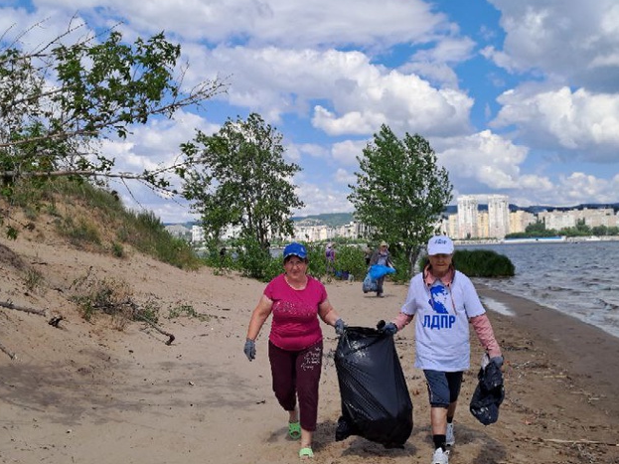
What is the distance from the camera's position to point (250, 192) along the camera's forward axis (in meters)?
26.6

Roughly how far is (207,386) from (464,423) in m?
3.00

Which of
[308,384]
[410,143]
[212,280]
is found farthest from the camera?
[410,143]

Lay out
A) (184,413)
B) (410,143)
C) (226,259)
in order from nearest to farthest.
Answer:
(184,413), (226,259), (410,143)

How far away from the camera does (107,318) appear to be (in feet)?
29.8

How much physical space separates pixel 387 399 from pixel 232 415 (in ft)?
7.31

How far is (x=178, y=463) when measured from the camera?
530cm

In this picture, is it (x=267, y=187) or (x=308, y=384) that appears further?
(x=267, y=187)

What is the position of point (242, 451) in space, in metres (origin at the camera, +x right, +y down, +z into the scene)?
(-0.58, 1.90, 5.59)

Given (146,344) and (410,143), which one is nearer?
(146,344)

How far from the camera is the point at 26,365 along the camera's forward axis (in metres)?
6.84

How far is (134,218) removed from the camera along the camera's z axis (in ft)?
67.8

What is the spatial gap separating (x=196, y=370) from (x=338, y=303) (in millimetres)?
9667

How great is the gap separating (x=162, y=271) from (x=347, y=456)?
1173 centimetres

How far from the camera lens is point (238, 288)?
59.4 ft

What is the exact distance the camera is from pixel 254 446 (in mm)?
5695

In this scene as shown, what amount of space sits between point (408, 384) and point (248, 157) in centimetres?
1904

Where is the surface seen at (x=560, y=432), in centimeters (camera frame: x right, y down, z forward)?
(257, 205, 665)

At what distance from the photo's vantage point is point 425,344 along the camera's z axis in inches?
200

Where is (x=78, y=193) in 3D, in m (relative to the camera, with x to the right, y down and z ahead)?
(-6.65, -1.11, 18.74)

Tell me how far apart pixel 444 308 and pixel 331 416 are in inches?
85.4

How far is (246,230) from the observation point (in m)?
25.7
